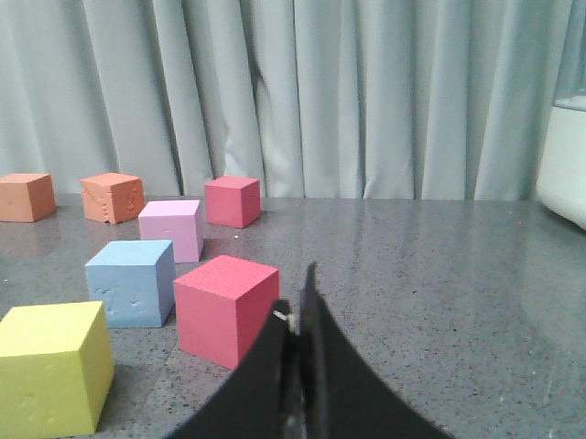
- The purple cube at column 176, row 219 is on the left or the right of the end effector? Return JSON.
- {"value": "left"}
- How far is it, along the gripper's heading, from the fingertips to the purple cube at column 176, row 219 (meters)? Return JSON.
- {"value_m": 0.378}
